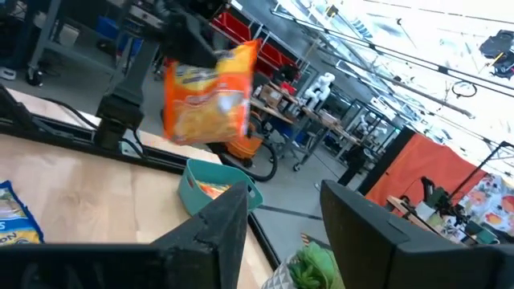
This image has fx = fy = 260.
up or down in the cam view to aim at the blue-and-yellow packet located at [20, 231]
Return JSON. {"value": "down"}
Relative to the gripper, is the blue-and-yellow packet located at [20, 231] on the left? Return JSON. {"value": true}
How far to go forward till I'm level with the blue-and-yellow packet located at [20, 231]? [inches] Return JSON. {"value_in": 6.5}
